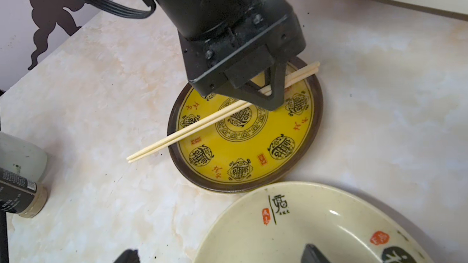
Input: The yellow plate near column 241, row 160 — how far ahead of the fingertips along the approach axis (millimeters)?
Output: Roughly 118 mm ahead of the tips.
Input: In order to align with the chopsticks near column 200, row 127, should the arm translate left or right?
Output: left
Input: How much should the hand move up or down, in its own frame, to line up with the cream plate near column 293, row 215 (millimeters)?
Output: In the gripper's frame, the vertical correction needed to align with the cream plate near column 293, row 215 is 45 mm down.
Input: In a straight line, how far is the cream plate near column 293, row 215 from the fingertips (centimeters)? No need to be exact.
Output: 10 cm in a straight line.
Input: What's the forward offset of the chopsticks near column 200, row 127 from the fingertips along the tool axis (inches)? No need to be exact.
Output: 6 in more.
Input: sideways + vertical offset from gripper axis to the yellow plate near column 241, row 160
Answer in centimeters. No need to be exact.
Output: The gripper should go 2 cm to the right and 4 cm down.
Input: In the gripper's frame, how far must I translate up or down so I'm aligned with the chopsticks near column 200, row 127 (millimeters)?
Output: The gripper's vertical error to the chopsticks near column 200, row 127, expressed in its own frame, is 21 mm down.
